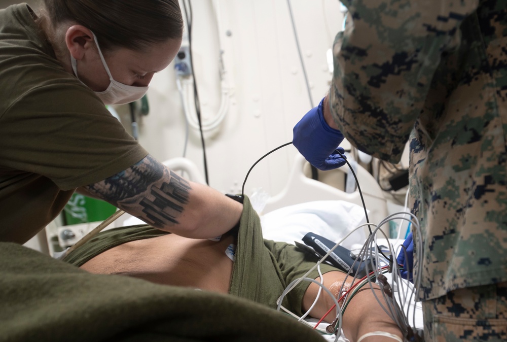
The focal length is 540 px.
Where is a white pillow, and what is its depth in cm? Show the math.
Pixel: (315, 221)
Edges: (260, 223), (365, 220)
Span in the image = sqrt((365 - 260)**2 + (223 - 220)**2) = 105 px
True span ~ 29.0 cm
Depth = focal length * true span / span in the image = 540 * 29.0 / 105 = 149.1 cm
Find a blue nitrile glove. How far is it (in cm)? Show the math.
Pixel: (318, 140)
Edges: (305, 114), (332, 169)
Span in the image = sqrt((332 - 305)**2 + (169 - 114)**2) = 61 px
True span ~ 11.7 cm
Depth = focal length * true span / span in the image = 540 * 11.7 / 61 = 103.6 cm
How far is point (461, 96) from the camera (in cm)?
77.8
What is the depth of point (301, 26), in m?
1.99
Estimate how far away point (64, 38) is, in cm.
102.0
